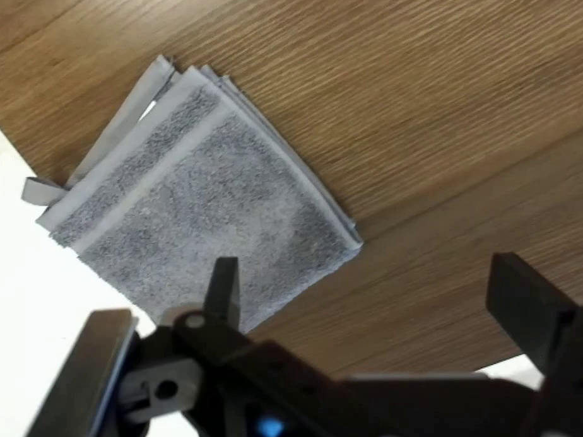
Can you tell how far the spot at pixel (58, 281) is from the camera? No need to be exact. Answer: 51 inches
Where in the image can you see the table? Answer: (515, 151)
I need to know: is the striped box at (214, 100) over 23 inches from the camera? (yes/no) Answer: not in the image
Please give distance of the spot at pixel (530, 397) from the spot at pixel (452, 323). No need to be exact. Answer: 11 inches
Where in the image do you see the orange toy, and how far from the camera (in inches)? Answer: not in frame
